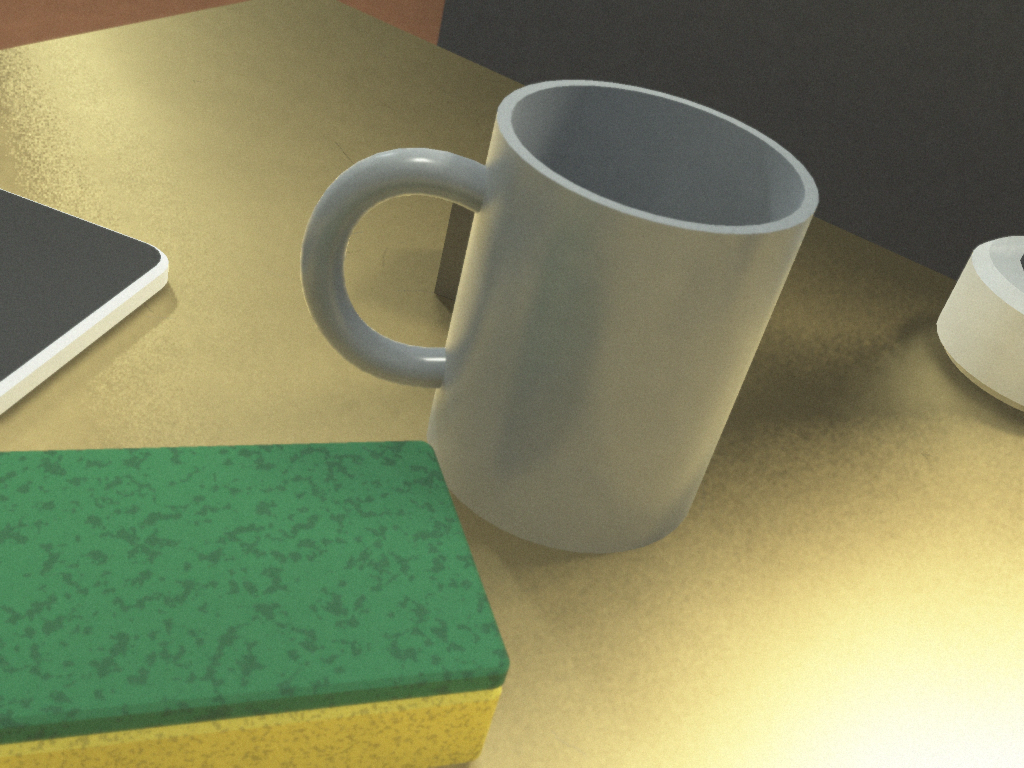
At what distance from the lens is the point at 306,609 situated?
192 millimetres

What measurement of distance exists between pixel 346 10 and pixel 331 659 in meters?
0.406

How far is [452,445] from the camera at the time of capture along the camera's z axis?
10.33 inches

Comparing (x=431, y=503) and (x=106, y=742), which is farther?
(x=431, y=503)

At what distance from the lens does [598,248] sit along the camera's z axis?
21.5 centimetres

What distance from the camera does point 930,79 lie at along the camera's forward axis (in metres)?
0.534

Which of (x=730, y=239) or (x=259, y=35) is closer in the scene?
(x=730, y=239)

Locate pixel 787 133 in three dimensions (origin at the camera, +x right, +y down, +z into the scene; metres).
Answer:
(0.145, -0.131, 0.582)

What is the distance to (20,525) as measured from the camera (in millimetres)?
193

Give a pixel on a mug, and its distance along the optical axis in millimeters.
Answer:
[582, 303], 223 millimeters

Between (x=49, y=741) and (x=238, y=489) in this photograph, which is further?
(x=238, y=489)

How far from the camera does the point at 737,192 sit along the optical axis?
0.266 metres

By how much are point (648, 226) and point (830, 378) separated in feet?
0.522

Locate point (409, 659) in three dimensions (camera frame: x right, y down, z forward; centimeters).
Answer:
(-1.7, 4.7, 18.8)

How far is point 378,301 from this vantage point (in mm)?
327

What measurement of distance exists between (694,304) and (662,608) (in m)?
0.073

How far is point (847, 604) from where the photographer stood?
26.5 cm

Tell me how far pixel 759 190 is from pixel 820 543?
3.58 inches
